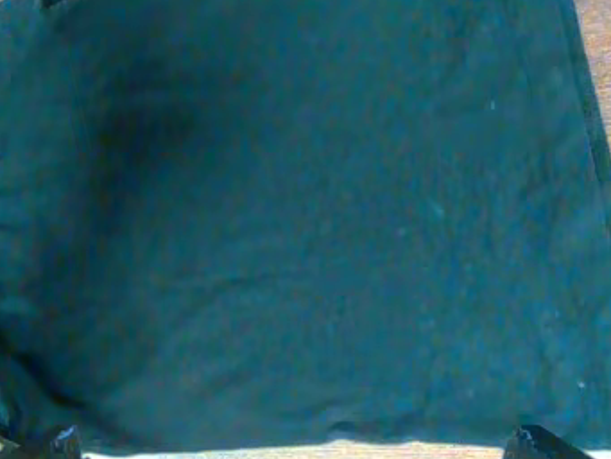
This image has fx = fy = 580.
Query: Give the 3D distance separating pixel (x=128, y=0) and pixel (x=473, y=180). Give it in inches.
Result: 12 inches
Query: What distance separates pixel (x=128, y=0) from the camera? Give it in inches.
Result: 18 inches
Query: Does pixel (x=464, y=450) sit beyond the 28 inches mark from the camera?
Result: Nope
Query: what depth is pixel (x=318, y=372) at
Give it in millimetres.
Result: 375 millimetres
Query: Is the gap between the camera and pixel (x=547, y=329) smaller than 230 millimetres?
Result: Nope
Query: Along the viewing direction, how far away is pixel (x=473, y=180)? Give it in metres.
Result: 0.35 metres
